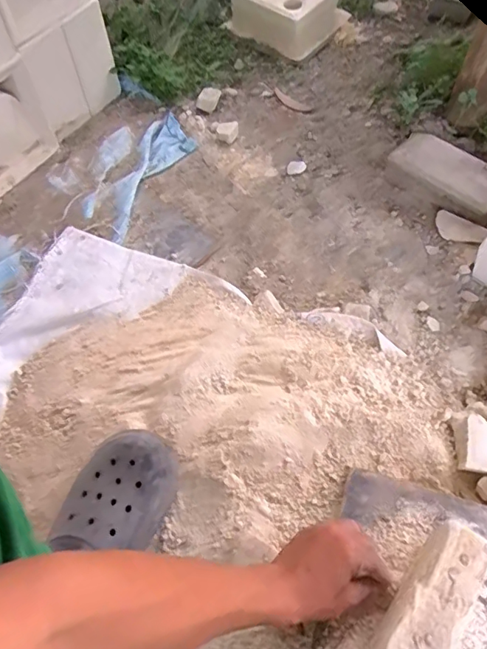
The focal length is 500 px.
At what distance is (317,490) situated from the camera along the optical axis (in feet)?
2.004

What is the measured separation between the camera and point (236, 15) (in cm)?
123.7

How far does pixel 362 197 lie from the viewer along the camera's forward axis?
3.101 feet

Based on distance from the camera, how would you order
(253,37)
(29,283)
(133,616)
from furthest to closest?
(253,37) → (29,283) → (133,616)

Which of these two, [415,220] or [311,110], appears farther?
[311,110]

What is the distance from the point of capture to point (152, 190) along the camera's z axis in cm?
96.3

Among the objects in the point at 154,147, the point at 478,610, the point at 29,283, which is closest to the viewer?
the point at 478,610

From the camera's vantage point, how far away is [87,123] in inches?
42.09

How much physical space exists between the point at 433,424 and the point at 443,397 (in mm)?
55

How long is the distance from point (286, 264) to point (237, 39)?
742mm

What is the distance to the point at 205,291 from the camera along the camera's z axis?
0.830 metres

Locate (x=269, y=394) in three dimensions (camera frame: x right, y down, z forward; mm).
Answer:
(34, 92, 665)

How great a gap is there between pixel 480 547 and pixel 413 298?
0.428 metres

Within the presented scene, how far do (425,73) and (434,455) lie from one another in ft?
2.672

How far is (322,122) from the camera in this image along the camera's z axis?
106.2cm

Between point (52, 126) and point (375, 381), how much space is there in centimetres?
86.8

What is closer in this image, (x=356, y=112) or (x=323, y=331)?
(x=323, y=331)

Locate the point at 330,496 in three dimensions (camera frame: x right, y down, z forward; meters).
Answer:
(0.104, 0.205, 0.607)

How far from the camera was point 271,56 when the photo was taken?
1202 mm

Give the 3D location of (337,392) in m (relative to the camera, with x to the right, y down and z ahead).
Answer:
(0.123, 0.089, 0.660)

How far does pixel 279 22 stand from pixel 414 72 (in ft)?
1.140

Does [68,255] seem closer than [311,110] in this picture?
Yes

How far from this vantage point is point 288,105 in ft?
3.640
